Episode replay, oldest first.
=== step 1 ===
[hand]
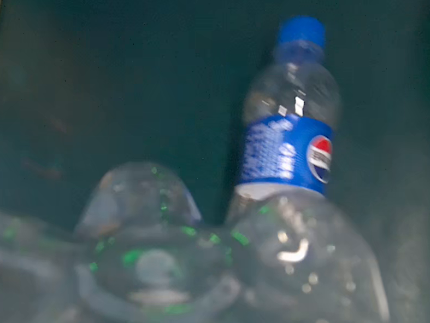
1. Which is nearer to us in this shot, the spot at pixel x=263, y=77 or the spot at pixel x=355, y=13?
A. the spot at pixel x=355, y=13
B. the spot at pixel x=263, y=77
B. the spot at pixel x=263, y=77
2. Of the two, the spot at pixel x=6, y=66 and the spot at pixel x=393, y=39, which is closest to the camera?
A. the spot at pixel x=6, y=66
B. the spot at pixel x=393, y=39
B. the spot at pixel x=393, y=39
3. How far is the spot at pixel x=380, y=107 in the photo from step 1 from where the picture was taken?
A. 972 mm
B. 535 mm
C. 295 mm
C. 295 mm
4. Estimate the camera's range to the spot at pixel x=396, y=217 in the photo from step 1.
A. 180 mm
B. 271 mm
B. 271 mm
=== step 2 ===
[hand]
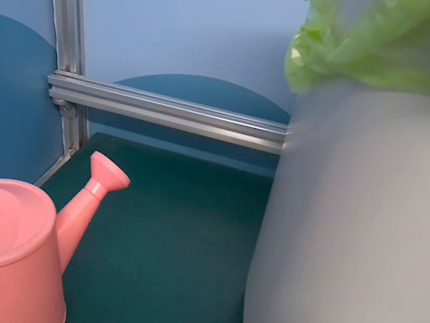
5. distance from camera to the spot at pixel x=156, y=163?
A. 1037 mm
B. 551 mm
B. 551 mm
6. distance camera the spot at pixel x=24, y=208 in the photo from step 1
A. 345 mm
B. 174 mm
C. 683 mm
A. 345 mm
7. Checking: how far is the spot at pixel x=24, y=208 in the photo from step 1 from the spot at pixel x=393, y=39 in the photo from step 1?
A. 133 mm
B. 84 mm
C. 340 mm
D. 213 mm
C. 340 mm
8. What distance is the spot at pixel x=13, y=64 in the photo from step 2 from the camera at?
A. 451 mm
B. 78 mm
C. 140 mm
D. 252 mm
A. 451 mm
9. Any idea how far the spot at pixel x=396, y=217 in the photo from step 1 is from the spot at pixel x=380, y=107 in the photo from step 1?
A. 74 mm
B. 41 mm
A. 74 mm
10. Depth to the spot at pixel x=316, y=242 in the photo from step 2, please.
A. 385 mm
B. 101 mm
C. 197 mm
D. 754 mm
C. 197 mm
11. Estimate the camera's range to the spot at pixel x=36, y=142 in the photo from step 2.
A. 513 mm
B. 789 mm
A. 513 mm
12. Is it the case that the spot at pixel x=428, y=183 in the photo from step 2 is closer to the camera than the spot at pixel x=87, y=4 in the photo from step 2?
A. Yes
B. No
A. Yes
